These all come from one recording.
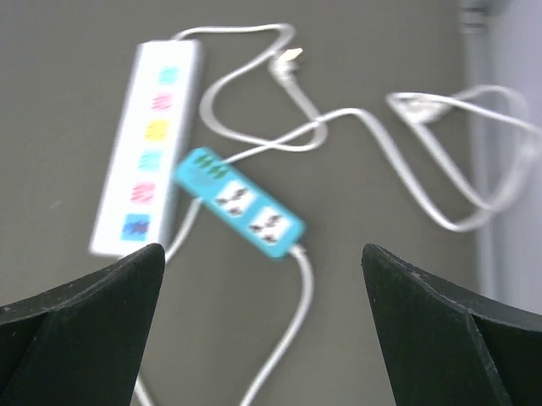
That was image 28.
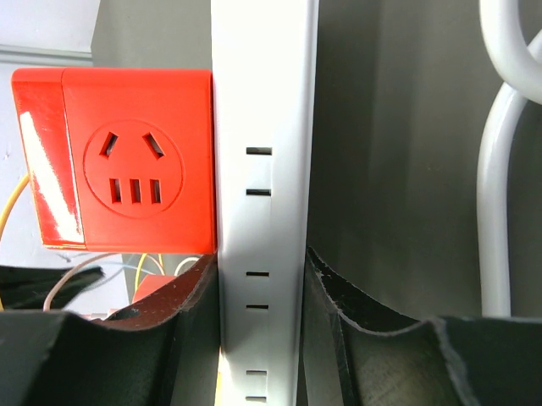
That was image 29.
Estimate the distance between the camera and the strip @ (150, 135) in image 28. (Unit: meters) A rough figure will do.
0.41 m from the camera.
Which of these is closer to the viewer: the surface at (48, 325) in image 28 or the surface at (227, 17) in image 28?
It's the surface at (48, 325) in image 28.
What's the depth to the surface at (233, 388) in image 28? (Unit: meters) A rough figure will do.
Estimated at 0.34 m.
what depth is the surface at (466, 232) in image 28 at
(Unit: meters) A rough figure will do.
Approximately 0.37 m.
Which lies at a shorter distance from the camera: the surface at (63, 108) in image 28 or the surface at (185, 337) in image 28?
The surface at (185, 337) in image 28 is closer to the camera.
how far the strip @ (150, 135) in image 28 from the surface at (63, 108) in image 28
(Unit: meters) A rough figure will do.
Approximately 0.17 m.
